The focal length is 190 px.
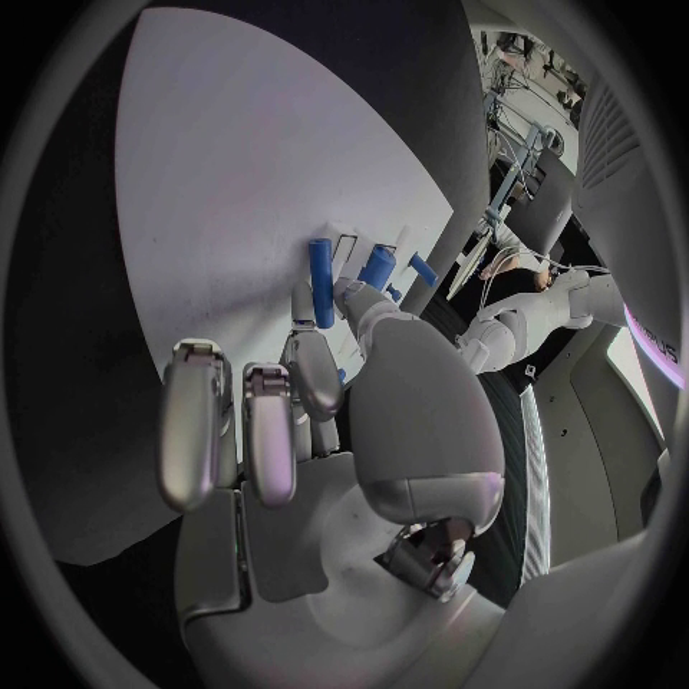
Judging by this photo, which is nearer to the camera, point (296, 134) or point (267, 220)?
point (296, 134)

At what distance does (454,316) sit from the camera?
224.4 cm

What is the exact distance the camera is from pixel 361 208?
0.423ft

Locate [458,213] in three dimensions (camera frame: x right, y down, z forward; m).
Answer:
(0.232, -0.204, 0.303)

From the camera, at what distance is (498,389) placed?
1.845m

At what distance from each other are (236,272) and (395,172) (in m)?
0.130

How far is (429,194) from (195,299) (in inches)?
9.20

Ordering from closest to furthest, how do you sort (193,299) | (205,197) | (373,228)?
(205,197), (193,299), (373,228)

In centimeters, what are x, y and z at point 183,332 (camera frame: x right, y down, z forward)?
(-8.6, -0.5, 8.6)

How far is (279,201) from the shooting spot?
85 millimetres

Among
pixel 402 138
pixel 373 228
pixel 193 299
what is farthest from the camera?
pixel 373 228

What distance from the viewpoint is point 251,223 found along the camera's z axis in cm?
8.2

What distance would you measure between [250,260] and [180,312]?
1.72 inches

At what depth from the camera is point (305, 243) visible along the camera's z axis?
11.5cm

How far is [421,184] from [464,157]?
116mm

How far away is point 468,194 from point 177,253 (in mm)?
429

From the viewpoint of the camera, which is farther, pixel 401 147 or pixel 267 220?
pixel 401 147

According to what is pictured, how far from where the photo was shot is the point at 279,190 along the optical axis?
81mm

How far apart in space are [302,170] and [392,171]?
0.080 meters

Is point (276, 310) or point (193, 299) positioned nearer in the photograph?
point (193, 299)

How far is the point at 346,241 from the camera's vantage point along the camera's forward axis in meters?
0.122

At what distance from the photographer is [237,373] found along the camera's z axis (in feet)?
0.475

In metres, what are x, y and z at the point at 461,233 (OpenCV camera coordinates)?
(0.316, -0.229, 0.411)
